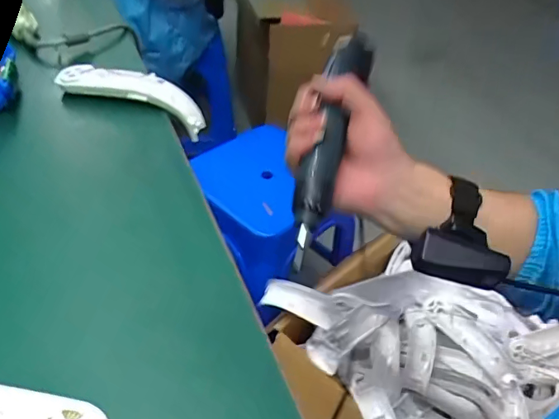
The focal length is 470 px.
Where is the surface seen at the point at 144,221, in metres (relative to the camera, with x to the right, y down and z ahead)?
(-0.128, 0.011, 0.450)

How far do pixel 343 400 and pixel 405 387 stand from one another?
0.524 feet

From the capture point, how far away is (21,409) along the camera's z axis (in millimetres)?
292

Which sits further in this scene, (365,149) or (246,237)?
(246,237)

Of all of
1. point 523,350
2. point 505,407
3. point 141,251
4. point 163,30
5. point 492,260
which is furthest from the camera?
point 163,30

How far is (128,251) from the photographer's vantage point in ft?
1.415

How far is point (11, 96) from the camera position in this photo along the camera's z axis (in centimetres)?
57.6

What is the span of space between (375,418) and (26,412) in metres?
0.516

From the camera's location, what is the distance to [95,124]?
0.590m

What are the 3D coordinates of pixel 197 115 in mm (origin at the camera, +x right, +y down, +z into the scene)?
(-113, -129, 652)

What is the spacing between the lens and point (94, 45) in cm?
73.3

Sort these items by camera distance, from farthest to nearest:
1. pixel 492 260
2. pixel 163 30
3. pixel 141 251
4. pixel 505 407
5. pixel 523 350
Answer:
pixel 163 30 → pixel 523 350 → pixel 505 407 → pixel 141 251 → pixel 492 260

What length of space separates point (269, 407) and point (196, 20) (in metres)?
1.162

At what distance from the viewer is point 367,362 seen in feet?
2.733

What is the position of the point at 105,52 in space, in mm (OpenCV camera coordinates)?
(-271, -245, 736)

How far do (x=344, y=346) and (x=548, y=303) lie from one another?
0.366m

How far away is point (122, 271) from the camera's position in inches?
16.73

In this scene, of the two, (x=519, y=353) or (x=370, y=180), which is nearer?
(x=370, y=180)

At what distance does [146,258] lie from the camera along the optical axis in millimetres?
427

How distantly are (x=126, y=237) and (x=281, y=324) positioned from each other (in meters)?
0.403

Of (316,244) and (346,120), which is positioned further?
(316,244)

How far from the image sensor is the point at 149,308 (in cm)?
40.9

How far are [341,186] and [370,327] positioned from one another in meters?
0.355
